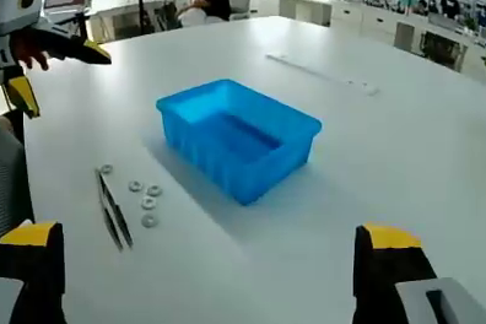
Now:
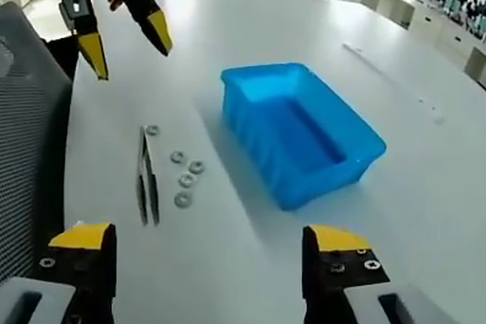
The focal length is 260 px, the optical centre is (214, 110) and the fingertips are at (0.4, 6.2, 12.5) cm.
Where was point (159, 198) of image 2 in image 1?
[128, 225]
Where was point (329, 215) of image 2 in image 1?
[288, 199]
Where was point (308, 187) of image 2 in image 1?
[258, 179]
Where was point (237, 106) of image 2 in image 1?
[177, 129]
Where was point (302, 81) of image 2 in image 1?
[232, 93]
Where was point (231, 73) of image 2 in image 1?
[165, 101]
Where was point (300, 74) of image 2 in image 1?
[228, 87]
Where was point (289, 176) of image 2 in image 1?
[237, 171]
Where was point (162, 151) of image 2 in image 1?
[120, 184]
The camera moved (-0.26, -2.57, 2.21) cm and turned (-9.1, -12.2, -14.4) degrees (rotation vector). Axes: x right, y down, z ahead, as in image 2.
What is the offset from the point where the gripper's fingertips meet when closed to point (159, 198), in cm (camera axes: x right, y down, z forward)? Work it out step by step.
Same point in image 1: (128, 225)
Lens distortion: too large to triangulate
Depth ≈ 21.7 cm
Right of the camera ≈ -4.8 cm
Down from the camera ≈ 7.8 cm
Offset = (right, down, depth) - fingertips = (-4.8, 7.8, 21.7) - (0.4, 6.2, 12.5) = (-5.2, 1.6, 9.2) cm
Between the fingers? no
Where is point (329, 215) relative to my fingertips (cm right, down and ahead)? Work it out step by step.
Same point in image 1: (288, 199)
Lens distortion: too large to triangulate
Depth ≈ 21.3 cm
Right of the camera ≈ 10.8 cm
Down from the camera ≈ 9.8 cm
Offset = (right, down, depth) - fingertips = (10.8, 9.8, 21.3) - (0.4, 6.2, 12.5) = (10.4, 3.6, 8.8) cm
Between the fingers? no
